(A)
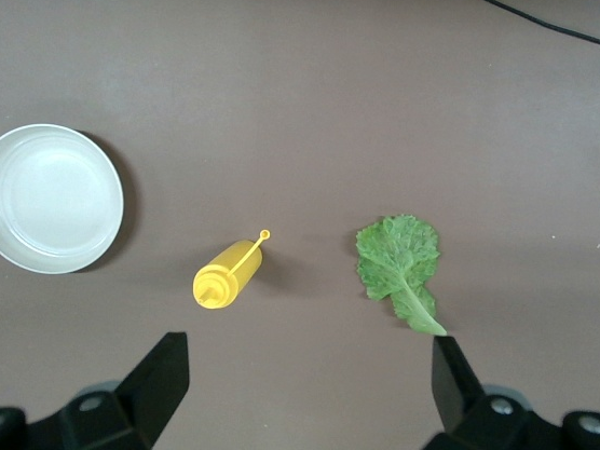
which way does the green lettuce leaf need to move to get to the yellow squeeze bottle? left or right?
left

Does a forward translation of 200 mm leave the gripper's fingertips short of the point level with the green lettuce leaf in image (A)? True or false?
true

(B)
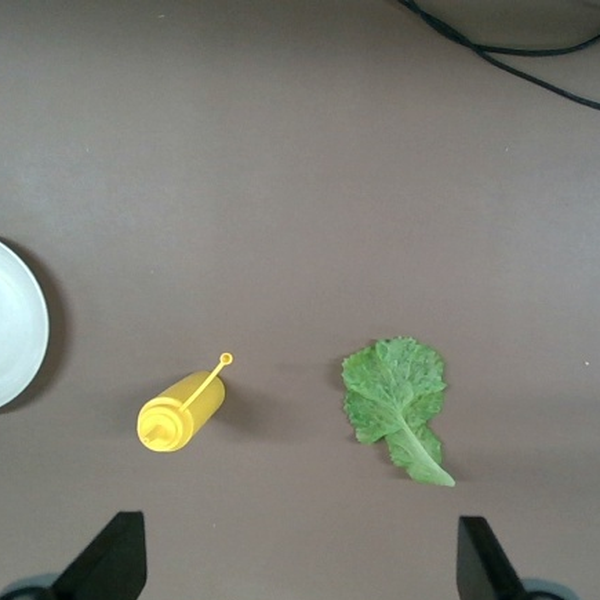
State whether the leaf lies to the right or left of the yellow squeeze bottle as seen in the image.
right

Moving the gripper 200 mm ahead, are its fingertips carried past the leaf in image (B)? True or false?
false

